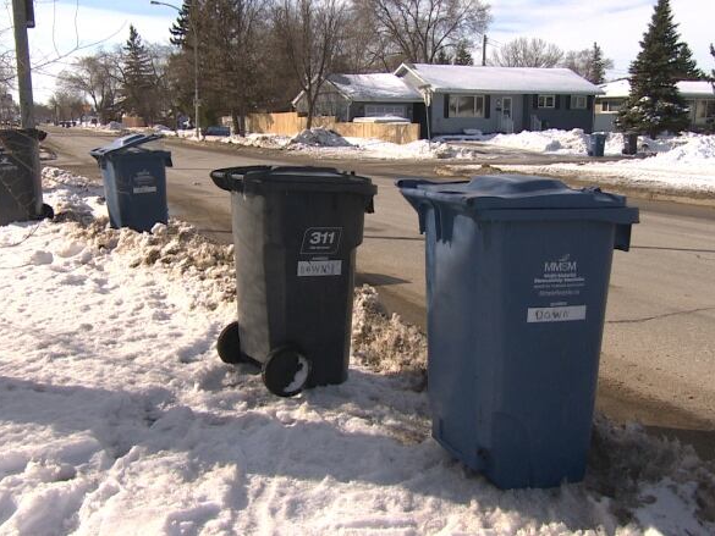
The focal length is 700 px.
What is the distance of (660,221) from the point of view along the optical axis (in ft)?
38.8

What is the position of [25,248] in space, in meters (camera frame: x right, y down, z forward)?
(-3.70, -0.22, 7.87)

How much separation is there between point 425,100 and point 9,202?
3750cm

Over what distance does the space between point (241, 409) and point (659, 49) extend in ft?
147

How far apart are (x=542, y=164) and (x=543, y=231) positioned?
77.2 ft

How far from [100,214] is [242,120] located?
44.2 meters

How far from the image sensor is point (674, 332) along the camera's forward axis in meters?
5.54

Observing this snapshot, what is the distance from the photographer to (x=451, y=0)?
7188cm

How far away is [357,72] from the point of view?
2596 inches

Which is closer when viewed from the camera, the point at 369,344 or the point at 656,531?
the point at 656,531

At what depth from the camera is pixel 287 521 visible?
2.71m

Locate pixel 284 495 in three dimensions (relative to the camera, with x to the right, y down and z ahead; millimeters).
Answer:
(-300, 932, 2880)

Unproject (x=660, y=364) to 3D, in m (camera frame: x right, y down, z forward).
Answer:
(2.10, 0.67, 4.83)

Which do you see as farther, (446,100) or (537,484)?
(446,100)

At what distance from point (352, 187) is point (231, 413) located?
4.39ft

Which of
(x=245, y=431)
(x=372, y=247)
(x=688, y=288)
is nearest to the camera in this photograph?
(x=245, y=431)

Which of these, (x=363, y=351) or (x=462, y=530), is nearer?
(x=462, y=530)

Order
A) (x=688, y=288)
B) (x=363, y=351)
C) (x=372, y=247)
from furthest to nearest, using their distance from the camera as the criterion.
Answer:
(x=372, y=247) > (x=688, y=288) > (x=363, y=351)

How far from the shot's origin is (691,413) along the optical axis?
4.03m

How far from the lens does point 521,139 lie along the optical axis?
3755 cm

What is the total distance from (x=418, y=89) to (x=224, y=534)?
44922 mm

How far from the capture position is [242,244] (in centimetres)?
396

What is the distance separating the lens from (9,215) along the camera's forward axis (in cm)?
932
